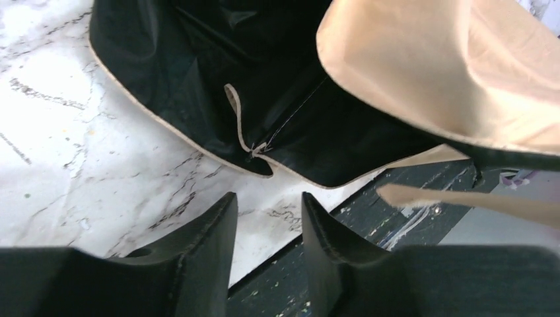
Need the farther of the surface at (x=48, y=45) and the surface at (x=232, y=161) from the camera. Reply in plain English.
Between the surface at (x=48, y=45) and the surface at (x=232, y=161), the object deeper in the scene is the surface at (x=232, y=161).
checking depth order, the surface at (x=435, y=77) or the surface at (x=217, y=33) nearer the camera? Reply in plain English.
Looking at the surface at (x=435, y=77) and the surface at (x=217, y=33), the camera sits closer to the surface at (x=435, y=77).
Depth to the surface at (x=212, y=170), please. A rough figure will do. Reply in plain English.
The depth of the surface at (x=212, y=170) is 0.17 meters.
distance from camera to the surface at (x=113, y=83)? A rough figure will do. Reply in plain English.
The surface at (x=113, y=83) is at a depth of 0.13 meters.
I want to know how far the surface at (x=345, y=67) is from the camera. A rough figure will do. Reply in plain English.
The estimated depth of the surface at (x=345, y=67) from the camera is 0.10 meters.
